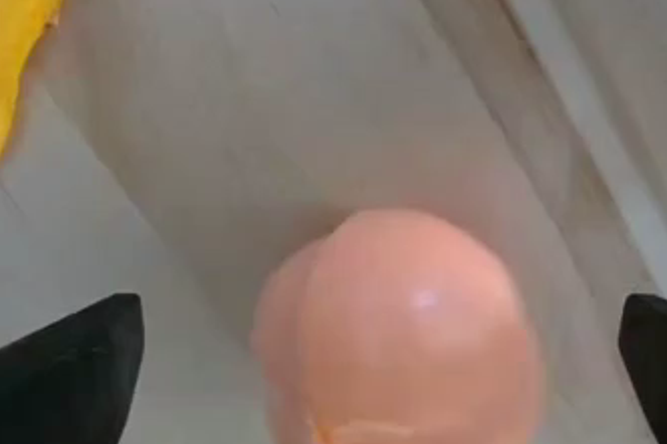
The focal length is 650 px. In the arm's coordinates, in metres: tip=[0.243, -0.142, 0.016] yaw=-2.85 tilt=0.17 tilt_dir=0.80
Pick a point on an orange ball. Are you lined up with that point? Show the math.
Orange ball: pixel (398, 358)
Spot straight below the gripper: (399, 328)
Error right in the image ≈ 0.000 m
Error up in the image ≈ -0.003 m
Image right, in the arm's axes = (cos(yaw), sin(yaw)) = (cos(-2.85), sin(-2.85)) = (-0.958, -0.287)
Image up, in the arm's axes = (-sin(yaw), cos(yaw)) = (0.287, -0.958)
Move = error right · image right + error up · image up = 0.000 · (-0.958, -0.287) + (-0.003) · (0.287, -0.958) = (-0.001, 0.003) m
Target = tip + move = (0.243, -0.142) + (-0.001, 0.003) = (0.242, -0.139) m
Length of the move = √((-0.001)² + 0.003²) = 0.003 m
Lined up (within 0.02 m)? 0.003 < 0.02, so yes
